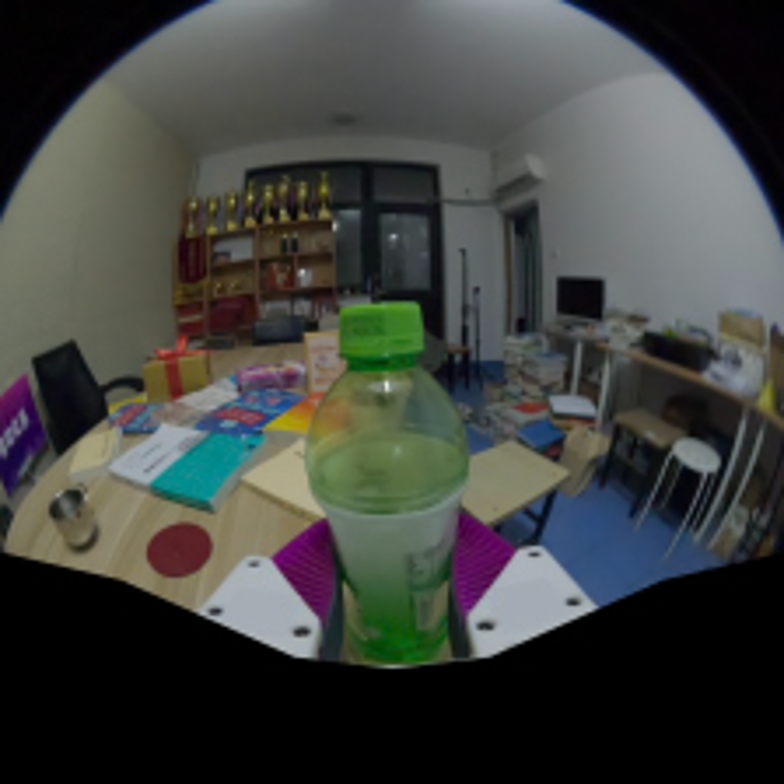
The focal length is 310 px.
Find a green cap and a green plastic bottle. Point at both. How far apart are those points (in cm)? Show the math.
Green cap: at (383, 330), depth ≈ 8.7 cm
Green plastic bottle: at (386, 449), depth ≈ 8.4 cm
Gap across the image ≈ 3.4 cm
Depth gap = 8.7 - 8.4 = 0.3 cm
Distance = √(gap across the image² + depth gap²) = √(3.4² + 0.3²) = 3.4 cm
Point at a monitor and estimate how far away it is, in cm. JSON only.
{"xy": [579, 299], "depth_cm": 206.0}
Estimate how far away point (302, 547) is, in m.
0.104
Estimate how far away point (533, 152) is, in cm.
211.0
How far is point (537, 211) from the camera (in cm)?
256.3
